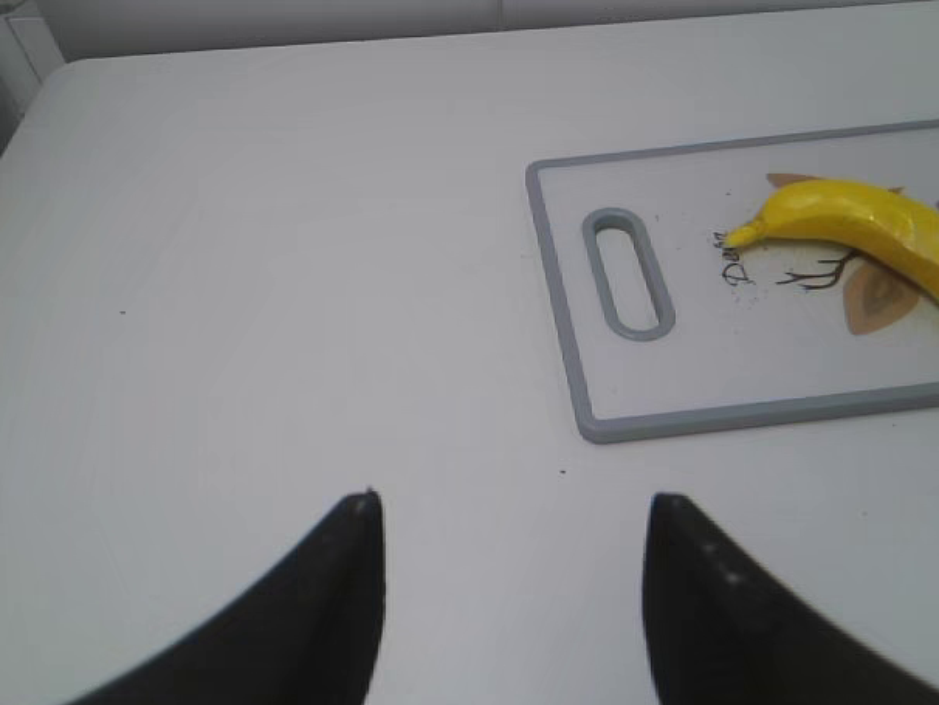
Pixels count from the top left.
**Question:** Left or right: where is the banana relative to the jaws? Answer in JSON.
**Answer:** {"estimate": "right"}

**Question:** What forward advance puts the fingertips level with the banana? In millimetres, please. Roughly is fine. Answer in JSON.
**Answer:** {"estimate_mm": 323}

